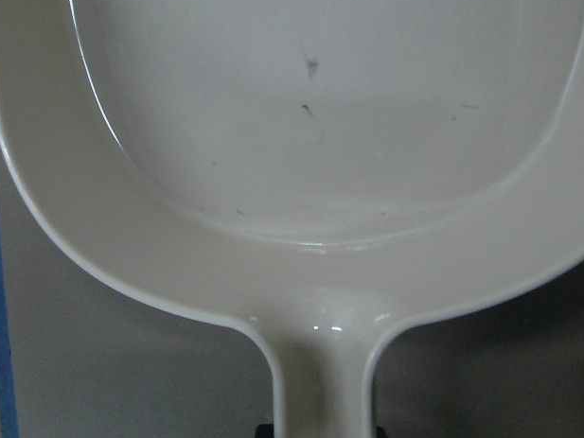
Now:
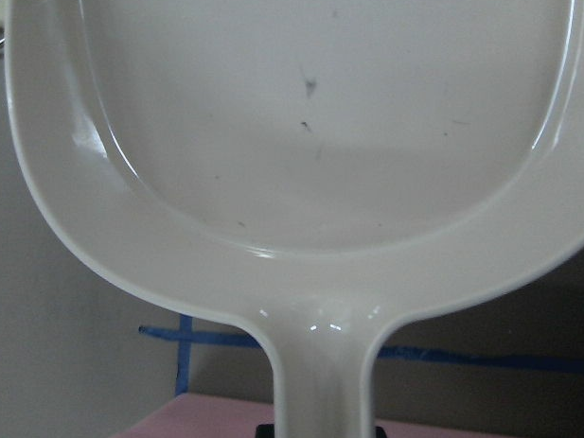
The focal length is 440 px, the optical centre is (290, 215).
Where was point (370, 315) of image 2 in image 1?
moved
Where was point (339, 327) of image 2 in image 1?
moved
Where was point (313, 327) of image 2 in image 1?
moved
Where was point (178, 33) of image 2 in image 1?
out of view
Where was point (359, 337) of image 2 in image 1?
moved
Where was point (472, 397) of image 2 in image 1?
out of view
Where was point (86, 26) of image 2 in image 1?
out of view
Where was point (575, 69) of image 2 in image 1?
out of view
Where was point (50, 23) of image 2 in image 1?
out of view
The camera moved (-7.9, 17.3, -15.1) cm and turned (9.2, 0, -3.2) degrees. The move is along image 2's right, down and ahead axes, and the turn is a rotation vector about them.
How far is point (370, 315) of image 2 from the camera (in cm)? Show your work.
In image 1: it moved, so can't triangulate
Estimated depth ≈ 14.8 cm
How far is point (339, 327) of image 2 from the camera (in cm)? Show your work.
In image 1: it moved, so can't triangulate
Estimated depth ≈ 14.9 cm
